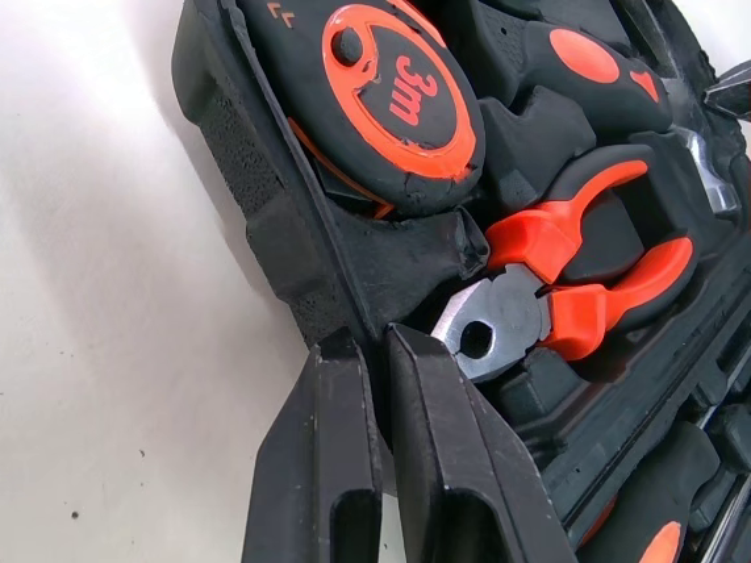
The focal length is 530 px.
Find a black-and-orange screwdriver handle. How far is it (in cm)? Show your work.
Position in the image: (629, 559)
Opposite edges: (619, 494), (683, 538)
Size in pixels = sqrt((683 - 619)**2 + (538 - 494)**2) = 78 px
Real size ~ 1.9 cm
Distance from the camera = focal length * real size / size in pixels = 530 * 1.9 / 78 = 12.9 cm
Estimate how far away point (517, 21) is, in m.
0.154
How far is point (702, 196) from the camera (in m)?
0.185
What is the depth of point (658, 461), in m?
0.138
